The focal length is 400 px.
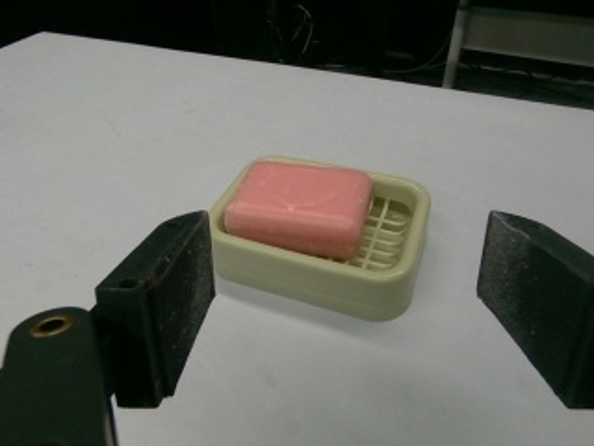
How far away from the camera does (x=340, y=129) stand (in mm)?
356

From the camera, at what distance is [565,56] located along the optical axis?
137.7cm

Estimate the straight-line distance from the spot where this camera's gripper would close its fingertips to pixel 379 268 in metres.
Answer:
0.115

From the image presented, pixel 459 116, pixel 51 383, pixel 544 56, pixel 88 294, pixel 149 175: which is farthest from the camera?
pixel 544 56

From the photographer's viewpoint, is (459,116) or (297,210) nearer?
(297,210)

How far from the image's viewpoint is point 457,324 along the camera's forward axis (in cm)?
21.0

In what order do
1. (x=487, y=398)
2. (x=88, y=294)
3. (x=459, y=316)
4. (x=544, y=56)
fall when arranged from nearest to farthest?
(x=487, y=398) < (x=459, y=316) < (x=88, y=294) < (x=544, y=56)

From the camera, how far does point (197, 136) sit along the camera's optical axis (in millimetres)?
364

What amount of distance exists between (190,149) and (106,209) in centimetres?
8.6

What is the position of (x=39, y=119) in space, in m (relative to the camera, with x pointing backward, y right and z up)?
(-0.411, -0.257, 0.103)

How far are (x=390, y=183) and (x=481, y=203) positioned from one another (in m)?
0.076

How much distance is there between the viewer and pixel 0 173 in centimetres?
34.8

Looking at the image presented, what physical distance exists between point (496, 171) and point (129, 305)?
296 mm

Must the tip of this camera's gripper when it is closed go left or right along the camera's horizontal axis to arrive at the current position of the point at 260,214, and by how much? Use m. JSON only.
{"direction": "left", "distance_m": 0.033}

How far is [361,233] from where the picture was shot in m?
0.213

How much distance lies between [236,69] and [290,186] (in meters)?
0.283

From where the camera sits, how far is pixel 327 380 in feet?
0.641

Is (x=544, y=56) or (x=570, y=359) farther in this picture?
(x=544, y=56)

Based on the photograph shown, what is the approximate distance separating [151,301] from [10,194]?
330mm

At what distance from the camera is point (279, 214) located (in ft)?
0.712

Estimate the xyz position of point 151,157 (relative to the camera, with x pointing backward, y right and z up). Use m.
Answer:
(-0.347, -0.123, 0.056)

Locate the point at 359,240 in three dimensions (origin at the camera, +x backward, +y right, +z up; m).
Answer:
(-0.213, 0.033, -0.009)

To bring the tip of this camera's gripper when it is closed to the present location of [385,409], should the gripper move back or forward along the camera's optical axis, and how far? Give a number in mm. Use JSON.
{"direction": "forward", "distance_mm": 71}

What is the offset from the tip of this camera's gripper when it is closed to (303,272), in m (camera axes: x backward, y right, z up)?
(-0.099, -0.010, -0.019)

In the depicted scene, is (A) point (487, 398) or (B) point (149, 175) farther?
(B) point (149, 175)

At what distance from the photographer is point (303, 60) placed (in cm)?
183.7

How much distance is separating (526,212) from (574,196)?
1.65 inches
